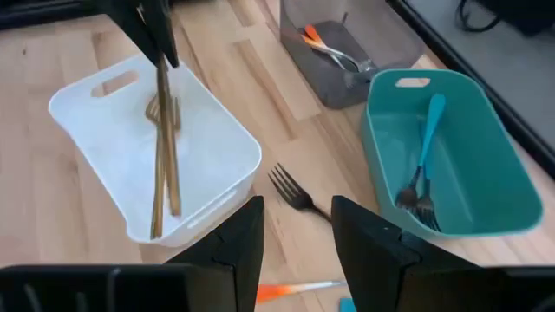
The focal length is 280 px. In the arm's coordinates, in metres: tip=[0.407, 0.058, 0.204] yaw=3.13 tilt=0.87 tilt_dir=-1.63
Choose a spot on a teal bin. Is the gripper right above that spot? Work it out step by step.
Teal bin: at (484, 195)
Where the gripper would land: (273, 275)
Error right in the picture ≈ 0.261 m
Error up in the picture ≈ 0.092 m
Picture right, in the arm's axes = (cos(yaw), sin(yaw)) = (cos(3.13), sin(3.13)) = (-1.000, 0.012)
Picture up, in the arm's axes = (-sin(yaw), cos(yaw)) = (-0.012, -1.000)
Move = error right × picture right + error up × picture up = 0.261 × (-1.000, 0.012) + 0.092 × (-0.012, -1.000) = (-0.262, -0.089) m
Goal = tip + move = (0.407, 0.058) + (-0.262, -0.089) = (0.145, -0.031) m
Distance to move = √((-0.262)² + (-0.089)²) = 0.277 m
Lined up (within 0.02 m)? 0.277 ≥ 0.02, so no
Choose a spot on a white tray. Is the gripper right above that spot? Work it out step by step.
White tray: at (110, 130)
Where the gripper would land: (273, 275)
Error right in the picture ≈ -0.206 m
Error up in the picture ≈ 0.165 m
Picture right, in the arm's axes = (cos(yaw), sin(yaw)) = (cos(3.13), sin(3.13)) = (-1.000, 0.012)
Picture up, in the arm's axes = (-sin(yaw), cos(yaw)) = (-0.012, -1.000)
Move = error right × picture right + error up × picture up = -0.206 × (-1.000, 0.012) + 0.165 × (-0.012, -1.000) = (0.204, -0.167) m
Goal = tip + move = (0.407, 0.058) + (0.204, -0.167) = (0.611, -0.109) m
Distance to move = √(0.204² + (-0.167)²) = 0.264 m
Lined up (within 0.02 m)? 0.264 ≥ 0.02, so no
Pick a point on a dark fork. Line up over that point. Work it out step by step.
Dark fork: at (291, 191)
Where the gripper would land: (273, 275)
Error right in the picture ≈ 0.022 m
Error up in the picture ≈ 0.094 m
Picture right, in the arm's axes = (cos(yaw), sin(yaw)) = (cos(3.13), sin(3.13)) = (-1.000, 0.012)
Picture up, in the arm's axes = (-sin(yaw), cos(yaw)) = (-0.012, -1.000)
Move = error right × picture right + error up × picture up = 0.022 × (-1.000, 0.012) + 0.094 × (-0.012, -1.000) = (-0.023, -0.094) m
Goal = tip + move = (0.407, 0.058) + (-0.023, -0.094) = (0.384, -0.036) m
Distance to move = √((-0.023)² + (-0.094)²) = 0.097 m
Lined up before moving (within 0.02 m)? 0.097 ≥ 0.02, so no
